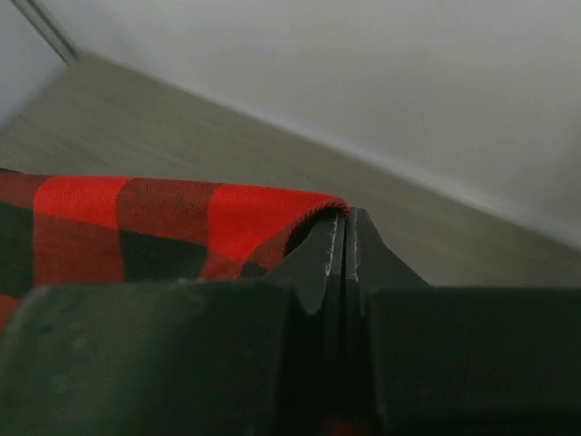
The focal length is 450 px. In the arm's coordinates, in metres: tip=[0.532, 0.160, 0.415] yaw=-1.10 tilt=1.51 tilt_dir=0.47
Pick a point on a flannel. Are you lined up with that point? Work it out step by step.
Flannel: at (54, 229)
Spot straight below the gripper: (381, 407)
Offset right in the picture ~ -0.124 m
Offset up in the picture ~ 0.015 m
Picture right, in the arm's axes = (cos(yaw), sin(yaw)) = (cos(-1.10), sin(-1.10)) = (0.454, -0.891)
Picture up, in the arm's axes = (-sin(yaw), cos(yaw)) = (0.891, 0.454)
Move = offset right * picture right + offset up * picture up = -0.124 * (0.454, -0.891) + 0.015 * (0.891, 0.454) = (-0.043, 0.117) m
Goal = tip + move = (0.532, 0.160) + (-0.043, 0.117) = (0.489, 0.277) m
Length of the move = sqrt((-0.043)**2 + 0.117**2) = 0.125 m
Lined up (within 0.02 m)? 0.125 >= 0.02, so no
